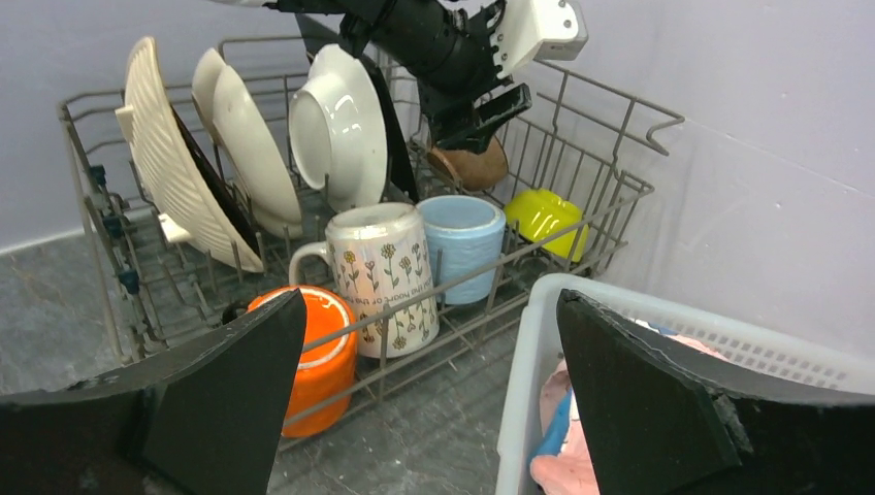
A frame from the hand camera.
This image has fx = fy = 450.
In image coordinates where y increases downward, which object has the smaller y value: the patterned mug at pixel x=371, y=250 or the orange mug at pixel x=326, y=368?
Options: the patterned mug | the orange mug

the patterned mug

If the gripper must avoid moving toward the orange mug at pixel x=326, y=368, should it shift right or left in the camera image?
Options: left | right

right

